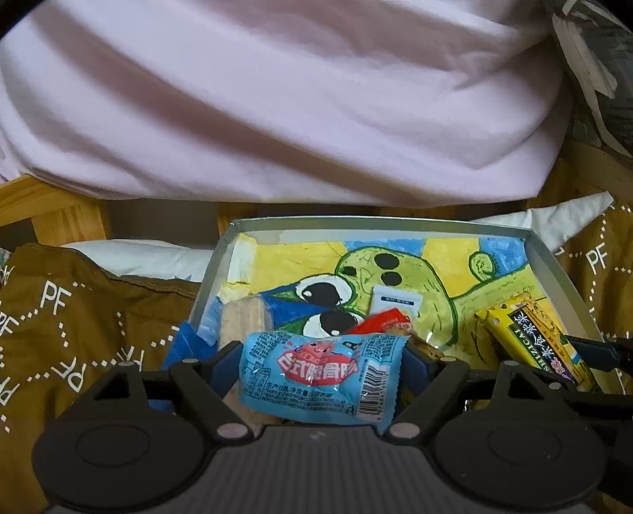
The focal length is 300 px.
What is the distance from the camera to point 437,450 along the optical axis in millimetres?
48

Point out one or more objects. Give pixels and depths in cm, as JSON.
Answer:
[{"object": "blue snack pack", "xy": [320, 375], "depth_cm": 13.5}, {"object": "grey tray", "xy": [545, 254], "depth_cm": 26.1}, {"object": "pink sheet", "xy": [276, 99], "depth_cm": 22.8}]

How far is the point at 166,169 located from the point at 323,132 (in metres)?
0.149

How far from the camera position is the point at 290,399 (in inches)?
5.24

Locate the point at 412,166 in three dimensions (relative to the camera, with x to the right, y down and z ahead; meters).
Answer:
(0.097, -0.112, 0.279)

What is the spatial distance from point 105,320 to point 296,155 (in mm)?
230

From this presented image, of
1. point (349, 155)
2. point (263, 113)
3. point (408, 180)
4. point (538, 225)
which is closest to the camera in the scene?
point (263, 113)

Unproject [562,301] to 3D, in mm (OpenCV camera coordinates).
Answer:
(254, 28, 227)

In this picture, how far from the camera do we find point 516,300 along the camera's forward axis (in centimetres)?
17.6

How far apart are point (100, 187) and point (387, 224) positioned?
303 mm

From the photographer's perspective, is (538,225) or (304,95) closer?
(304,95)

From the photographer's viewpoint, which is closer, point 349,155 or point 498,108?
point 349,155

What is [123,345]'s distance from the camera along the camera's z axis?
0.211 m

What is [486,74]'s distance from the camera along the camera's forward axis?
28.6 cm

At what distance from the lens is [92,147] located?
20.2 centimetres

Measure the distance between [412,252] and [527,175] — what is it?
9.22 inches

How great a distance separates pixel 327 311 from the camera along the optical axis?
251 mm

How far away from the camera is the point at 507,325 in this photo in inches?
6.41
